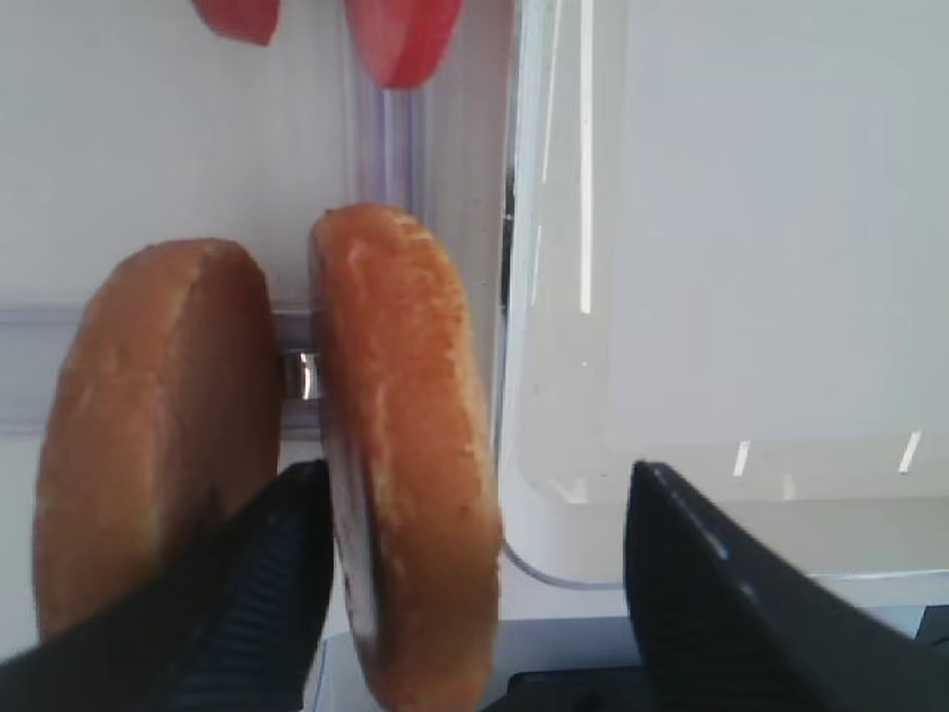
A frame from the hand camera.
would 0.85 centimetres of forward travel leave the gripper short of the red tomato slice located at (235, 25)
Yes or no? yes
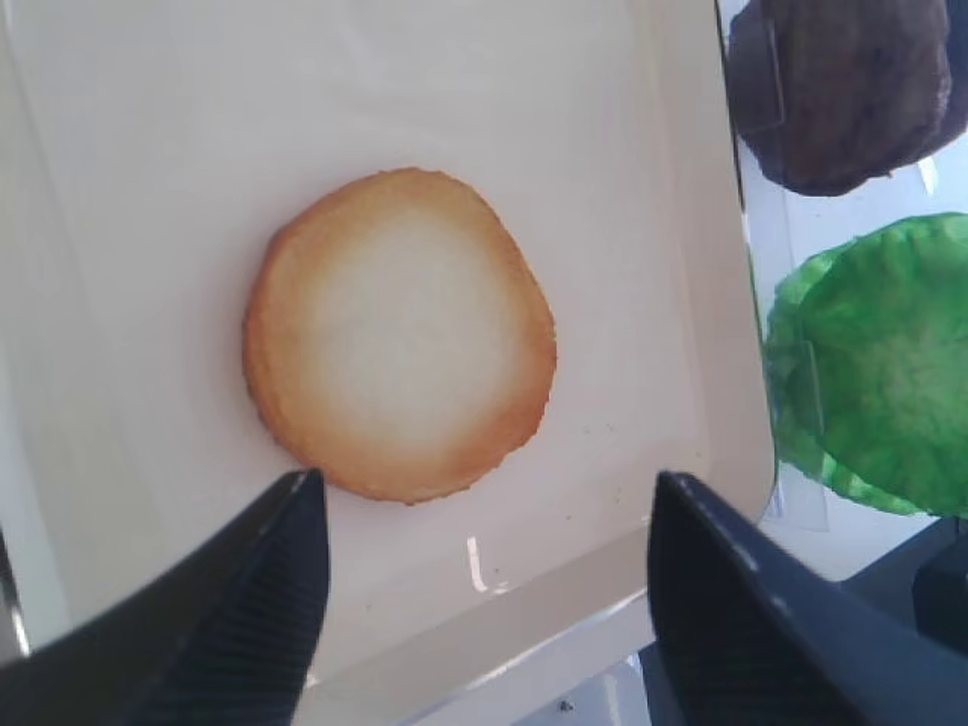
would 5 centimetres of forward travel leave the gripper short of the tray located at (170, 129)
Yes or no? yes
